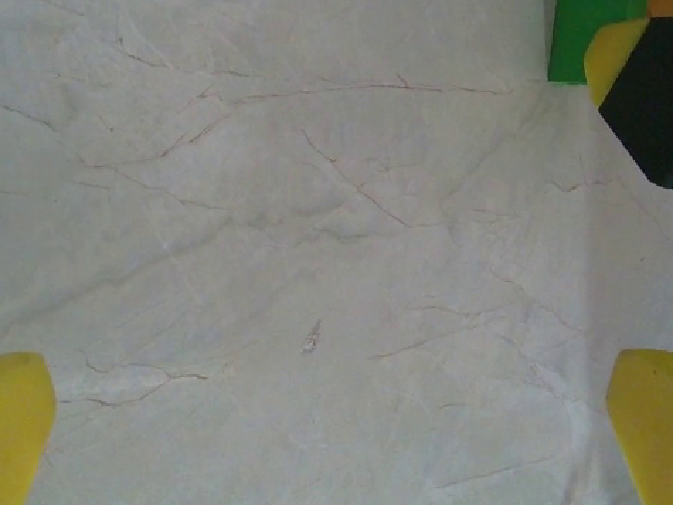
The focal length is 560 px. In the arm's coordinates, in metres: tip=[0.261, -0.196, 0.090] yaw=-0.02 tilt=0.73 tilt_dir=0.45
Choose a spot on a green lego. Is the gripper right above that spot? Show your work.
Green lego: pixel (585, 9)
Where the gripper would land: (156, 271)
Gap right in the picture: about 0.180 m
Gap up in the picture: about 0.080 m
Picture right, in the arm's axes = (cos(yaw), sin(yaw)) = (cos(-0.02), sin(-0.02)) = (1.000, -0.020)
Picture up, in the arm's axes = (-sin(yaw), cos(yaw)) = (0.020, 1.000)
Move = gap right * picture right + gap up * picture up = 0.180 * (1.000, -0.020) + 0.080 * (0.020, 1.000) = (0.182, 0.076) m
Target = tip + move = (0.261, -0.196) + (0.182, 0.076) = (0.443, -0.120) m
Length of the move = sqrt(0.182^2 + 0.076^2) = 0.197 m
Lined up (within 0.02 m)? 0.197 >= 0.02, so no
